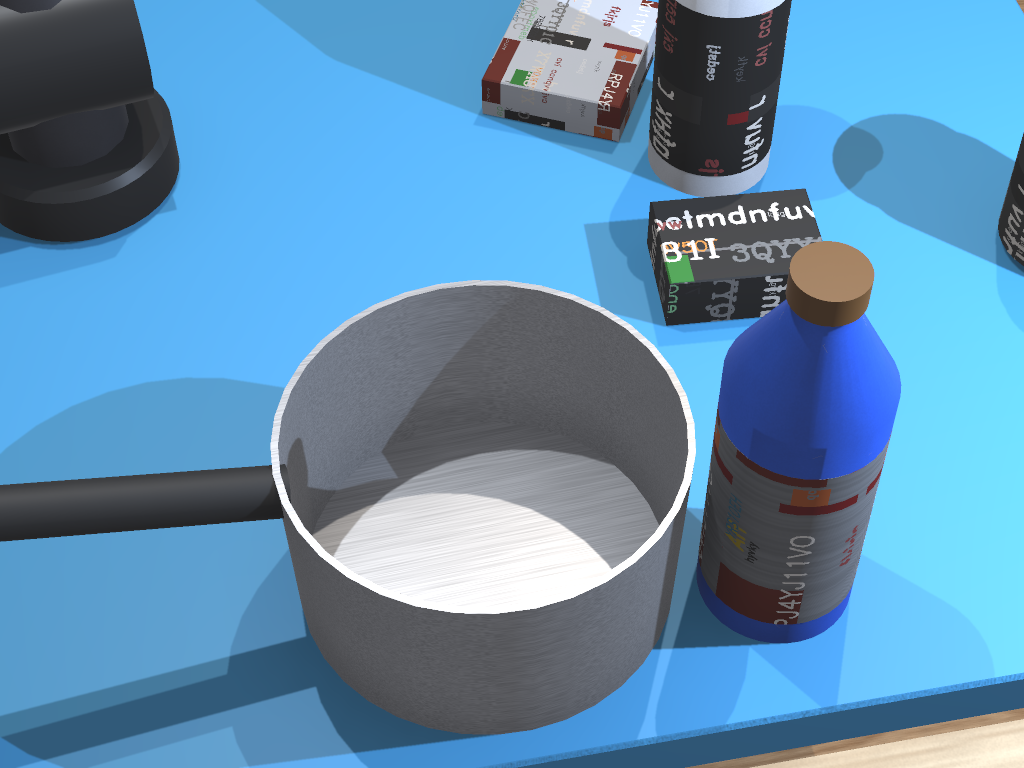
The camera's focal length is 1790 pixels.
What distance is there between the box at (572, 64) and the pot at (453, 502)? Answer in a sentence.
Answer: The pot at (453, 502) lies at a distance from the box at (572, 64) of about 285 millimetres.
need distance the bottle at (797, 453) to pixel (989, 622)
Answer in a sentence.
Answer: Between the bottle at (797, 453) and pixel (989, 622), the distance is 164 millimetres.
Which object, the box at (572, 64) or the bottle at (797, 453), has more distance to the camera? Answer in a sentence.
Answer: Comparing how far the box at (572, 64) and the bottle at (797, 453) are from the camera, the farther is the box.
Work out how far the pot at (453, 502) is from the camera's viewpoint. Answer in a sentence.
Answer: The pot at (453, 502) has a depth from the camera of 808 millimetres.
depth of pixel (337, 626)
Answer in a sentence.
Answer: The camera is separated from pixel (337, 626) by 715 millimetres.
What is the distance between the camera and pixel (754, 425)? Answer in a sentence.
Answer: Seen from the camera, pixel (754, 425) lies at a depth of 667 millimetres.
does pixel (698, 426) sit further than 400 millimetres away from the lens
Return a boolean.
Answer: true
